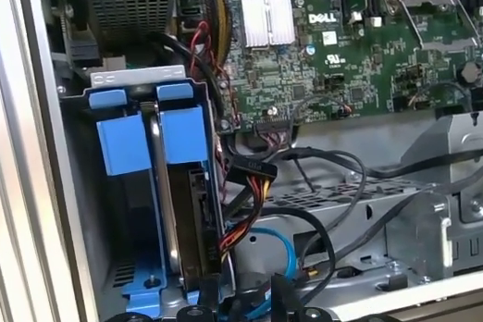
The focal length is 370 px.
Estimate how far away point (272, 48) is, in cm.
32.5
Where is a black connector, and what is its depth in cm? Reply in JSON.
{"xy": [242, 167], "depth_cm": 18.1}
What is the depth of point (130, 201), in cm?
32.6
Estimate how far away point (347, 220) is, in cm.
26.5
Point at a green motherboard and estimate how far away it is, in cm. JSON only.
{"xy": [364, 66], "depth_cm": 34.4}
